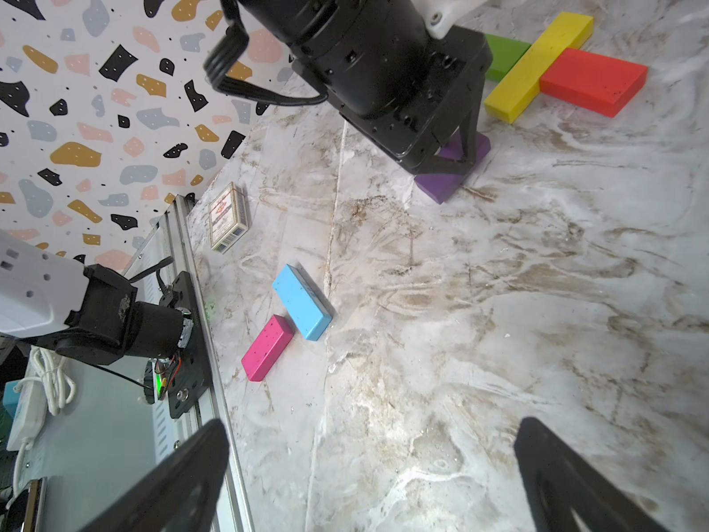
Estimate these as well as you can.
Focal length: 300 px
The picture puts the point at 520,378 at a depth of 0.18 m.
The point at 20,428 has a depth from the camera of 0.61 m.
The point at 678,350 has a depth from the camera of 0.15 m.
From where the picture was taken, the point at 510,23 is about 0.28 m away.
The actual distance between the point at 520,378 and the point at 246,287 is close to 0.32 m.
